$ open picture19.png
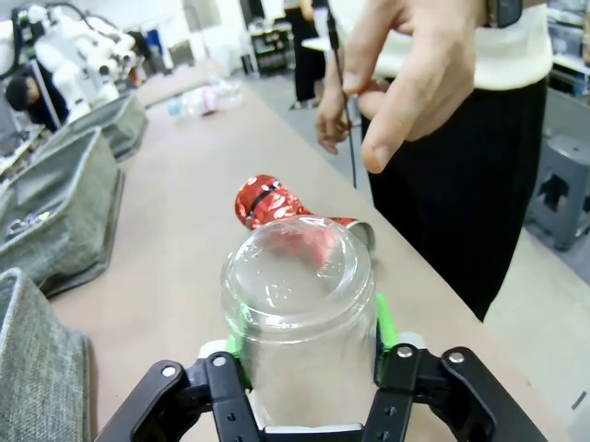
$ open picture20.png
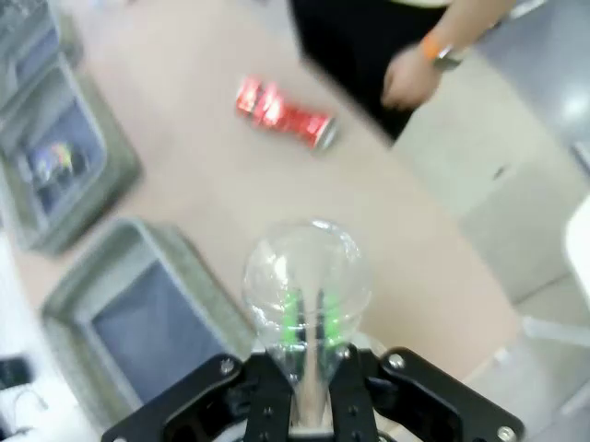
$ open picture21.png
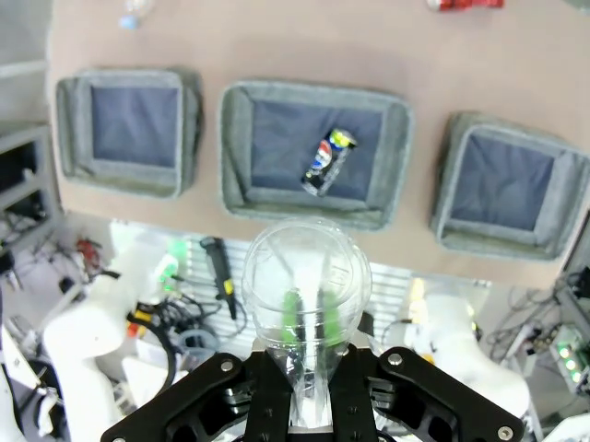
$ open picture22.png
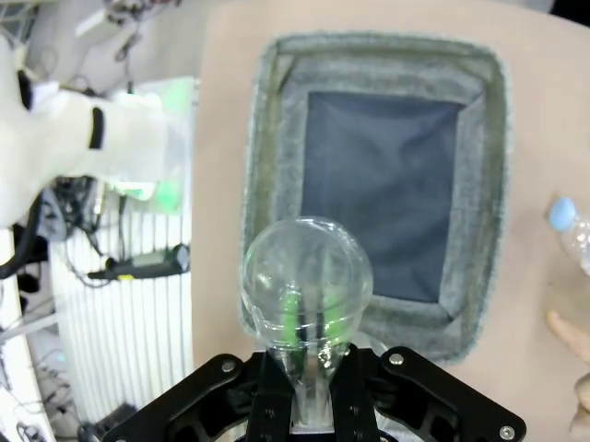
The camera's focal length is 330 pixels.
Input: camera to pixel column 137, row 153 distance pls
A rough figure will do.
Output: Roughly 47 centimeters from the viewpoint.
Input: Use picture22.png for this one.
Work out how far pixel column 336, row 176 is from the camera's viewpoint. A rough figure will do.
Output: 34 centimeters, roughly.
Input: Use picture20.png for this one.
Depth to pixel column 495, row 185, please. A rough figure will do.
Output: Looks like 121 centimeters.
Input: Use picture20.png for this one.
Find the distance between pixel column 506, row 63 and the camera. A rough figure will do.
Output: It's 129 centimeters away.
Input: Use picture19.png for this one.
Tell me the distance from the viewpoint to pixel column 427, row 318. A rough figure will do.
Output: That's 20 centimeters.
